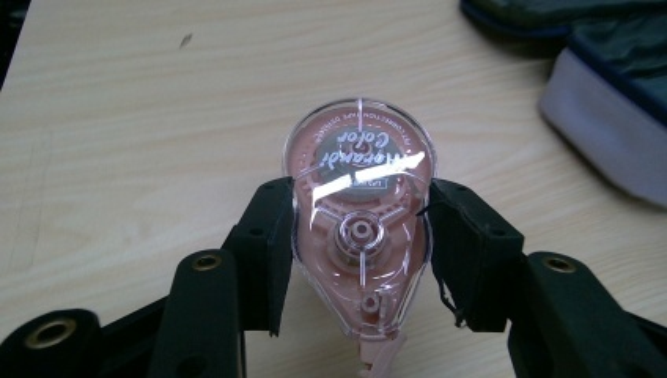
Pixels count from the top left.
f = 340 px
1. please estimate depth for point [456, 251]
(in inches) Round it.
3 inches
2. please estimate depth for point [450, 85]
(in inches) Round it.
9 inches
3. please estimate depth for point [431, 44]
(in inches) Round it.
10 inches
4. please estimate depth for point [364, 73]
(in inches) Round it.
9 inches
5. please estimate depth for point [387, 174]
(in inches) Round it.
4 inches
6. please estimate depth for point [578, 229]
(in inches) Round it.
7 inches
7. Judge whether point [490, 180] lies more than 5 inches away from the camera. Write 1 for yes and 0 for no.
1
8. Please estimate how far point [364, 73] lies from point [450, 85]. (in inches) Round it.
2 inches
